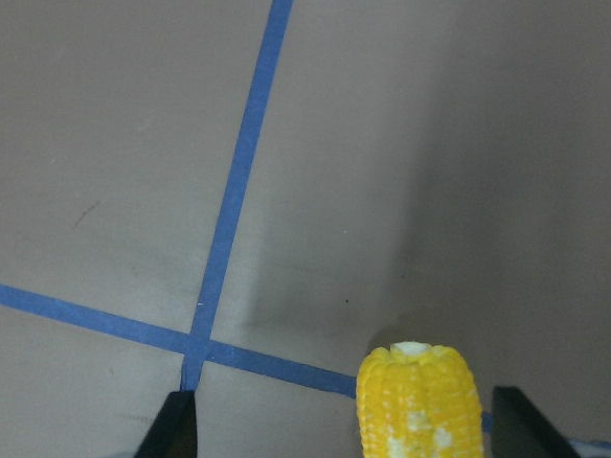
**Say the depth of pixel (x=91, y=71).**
24.0 cm.

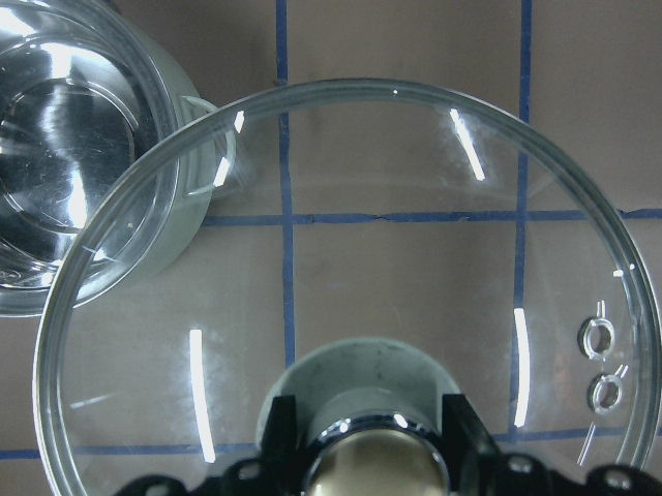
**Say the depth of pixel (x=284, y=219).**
47.8 cm.

